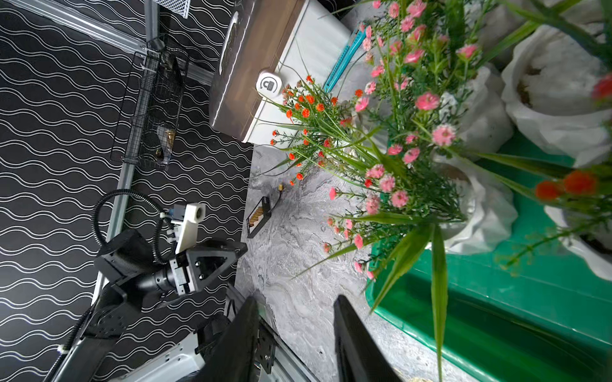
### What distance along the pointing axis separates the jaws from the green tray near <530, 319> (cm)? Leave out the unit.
6.1

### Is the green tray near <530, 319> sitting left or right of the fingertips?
right

